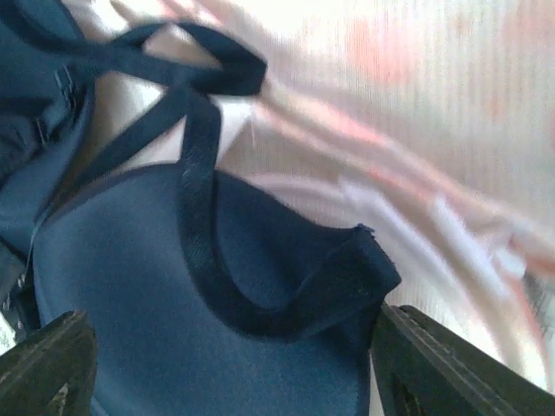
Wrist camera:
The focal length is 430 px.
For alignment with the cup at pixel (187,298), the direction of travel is left.
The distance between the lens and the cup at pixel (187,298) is 15.0 centimetres.
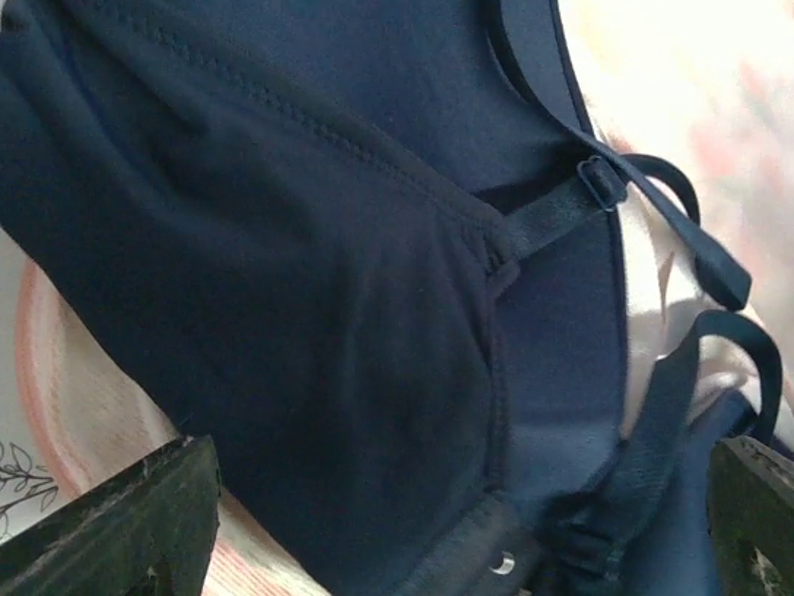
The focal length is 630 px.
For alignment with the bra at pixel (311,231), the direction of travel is left.
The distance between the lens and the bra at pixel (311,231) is 13.0 centimetres.
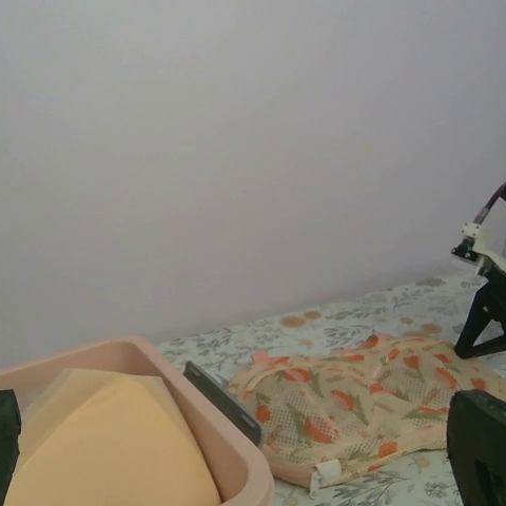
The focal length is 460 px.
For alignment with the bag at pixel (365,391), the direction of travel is right.
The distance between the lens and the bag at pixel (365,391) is 46.8 centimetres.
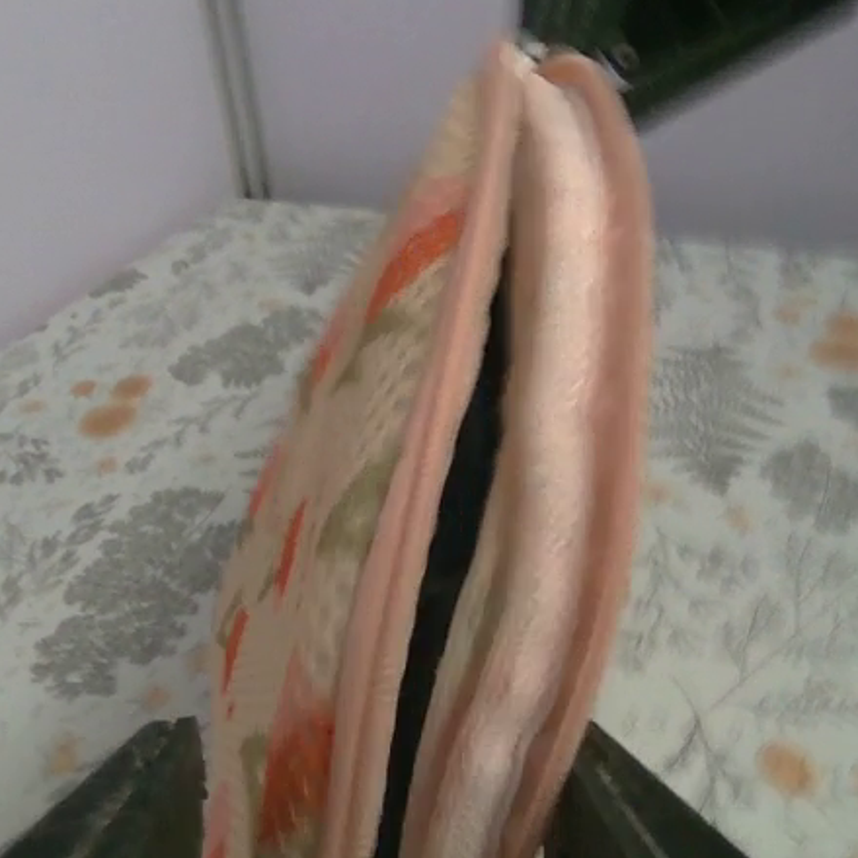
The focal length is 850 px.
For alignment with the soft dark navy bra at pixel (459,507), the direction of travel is right.
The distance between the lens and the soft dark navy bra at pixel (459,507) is 10.0 centimetres.
